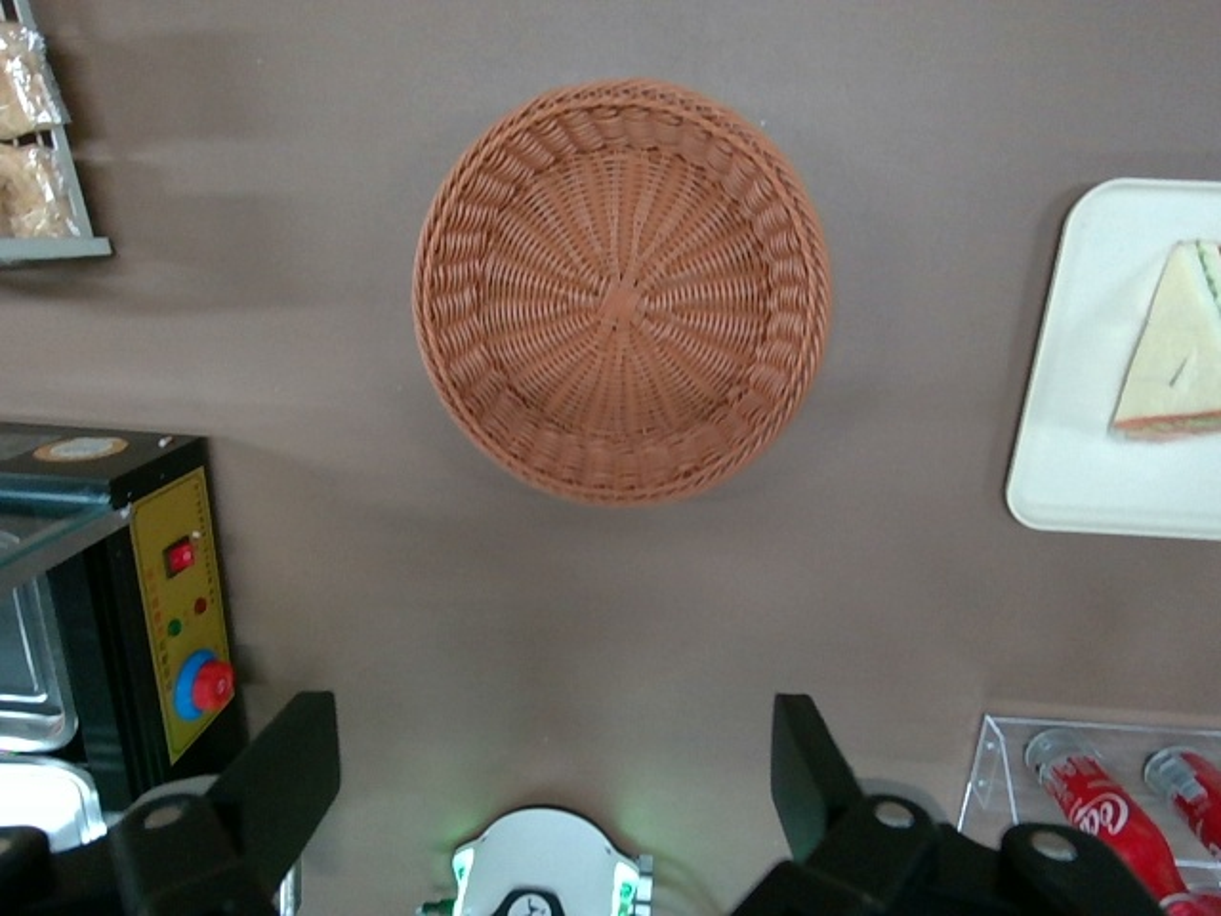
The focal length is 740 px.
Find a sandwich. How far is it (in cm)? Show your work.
Location: (1170, 344)
Edges: (1165, 266), (1165, 437)
Apparent span = 437 - 266 = 171 px
True span: about 13.1 cm
Distance = focal length * true span / apparent span = 740 * 13.1 / 171 = 56.7 cm
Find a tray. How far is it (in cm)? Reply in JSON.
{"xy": [1088, 439], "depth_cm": 57.9}
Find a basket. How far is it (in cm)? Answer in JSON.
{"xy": [620, 291], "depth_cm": 55.4}
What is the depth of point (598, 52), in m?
0.518
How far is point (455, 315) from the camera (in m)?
0.552
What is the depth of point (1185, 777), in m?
0.640
